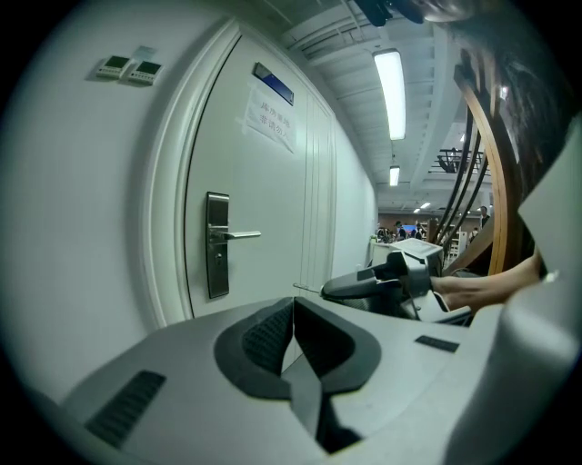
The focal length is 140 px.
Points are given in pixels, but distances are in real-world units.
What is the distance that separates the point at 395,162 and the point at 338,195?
2.37 m

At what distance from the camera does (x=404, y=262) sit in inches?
5.77

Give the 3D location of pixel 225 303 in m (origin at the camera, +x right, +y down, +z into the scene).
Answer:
(-0.230, 0.251, 0.416)

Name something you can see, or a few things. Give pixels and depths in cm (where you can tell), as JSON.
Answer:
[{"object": "white paper notice", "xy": [272, 121], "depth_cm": 51.2}, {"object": "blue plate", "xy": [274, 84]}, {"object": "door", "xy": [264, 187], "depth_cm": 52.1}]

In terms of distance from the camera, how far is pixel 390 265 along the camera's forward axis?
0.541 ft

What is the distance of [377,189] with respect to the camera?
332.7 cm

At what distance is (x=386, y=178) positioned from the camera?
3.09m

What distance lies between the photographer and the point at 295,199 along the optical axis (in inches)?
26.68

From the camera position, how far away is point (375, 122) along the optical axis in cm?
143.3

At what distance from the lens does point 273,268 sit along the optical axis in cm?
58.9

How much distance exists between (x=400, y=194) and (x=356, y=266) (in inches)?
111.69

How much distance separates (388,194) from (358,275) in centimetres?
418.6

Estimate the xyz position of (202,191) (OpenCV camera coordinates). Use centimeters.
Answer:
(-25.8, -11.6, 34.4)

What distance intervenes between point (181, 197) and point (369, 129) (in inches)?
95.01

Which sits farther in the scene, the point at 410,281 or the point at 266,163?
the point at 266,163

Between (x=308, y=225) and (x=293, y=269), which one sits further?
(x=308, y=225)

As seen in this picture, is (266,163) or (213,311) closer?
(213,311)

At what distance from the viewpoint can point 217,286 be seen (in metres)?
0.39
